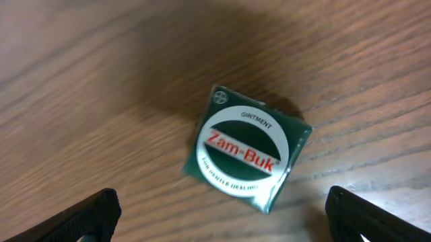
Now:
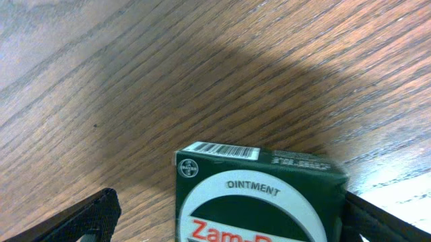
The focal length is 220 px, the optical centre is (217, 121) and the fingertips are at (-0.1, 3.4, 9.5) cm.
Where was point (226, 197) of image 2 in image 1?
[238, 122]
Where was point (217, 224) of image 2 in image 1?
[226, 136]
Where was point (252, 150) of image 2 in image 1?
[260, 101]
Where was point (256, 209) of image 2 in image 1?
[254, 133]
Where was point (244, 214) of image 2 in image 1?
[245, 137]
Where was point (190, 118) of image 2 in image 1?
[197, 78]
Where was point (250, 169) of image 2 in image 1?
[259, 108]
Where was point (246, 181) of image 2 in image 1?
[253, 114]
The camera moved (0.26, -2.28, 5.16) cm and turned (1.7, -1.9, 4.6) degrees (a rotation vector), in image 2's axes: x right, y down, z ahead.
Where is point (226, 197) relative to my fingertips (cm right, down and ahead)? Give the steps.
Same point in image 1: (238, 122)
Lens distortion: small
With the camera's turn undone = (238, 122) rotated by (-1.7, 1.9, -4.6) degrees = (246, 127)
Shift in y = 127 - 197 = -70 px
Pixels from centre = 127 - 121 = 6 px
Depth = (focal length × move down - pixels from centre × move ahead) / shift = (220 × (-2.28) - 6 × 5.16) / (-70) = (-501.6 - 30.96) / (-70) = -532.56 / (-70) = 7.6 cm
Right of the camera = (x - centre x) × depth / focal length = (226 - 217) × 7.6 / 220 = 0.3 cm
Down from the camera = (y - centre y) × depth / focal length = (197 - 121) × 7.6 / 220 = 2.6 cm
From the fingertips = (right, down, depth) - fingertips = (0.3, 2.6, 7.6) - (-0.1, 3.4, 9.5) = (0.4, -0.8, -1.9) cm
Between the fingers? maybe
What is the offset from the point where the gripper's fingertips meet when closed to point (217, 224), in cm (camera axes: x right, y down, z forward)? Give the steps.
Same point in image 1: (226, 136)
Lens distortion: small
With the camera's turn undone = (226, 136) rotated by (-1.7, 1.9, -4.6) degrees = (235, 142)
Shift in y = 142 - 224 = -82 px
Pixels from centre = 142 - 121 = 21 px
Depth = (focal length × move down - pixels from centre × move ahead) / shift = (220 × (-2.28) - 21 × 5.16) / (-82) = (-501.6 - 108.36) / (-82) = -609.96 / (-82) = 7.4 cm
Right of the camera = (x - centre x) × depth / focal length = (217 - 217) × 7.4 / 220 = 0.0 cm
Down from the camera = (y - centre y) × depth / focal length = (224 - 121) × 7.4 / 220 = 3.5 cm
From the fingertips = (right, down, depth) - fingertips = (0.0, 3.5, 7.4) - (-0.1, 3.4, 9.5) = (0.1, 0.1, -2.1) cm
Between the fingers? yes
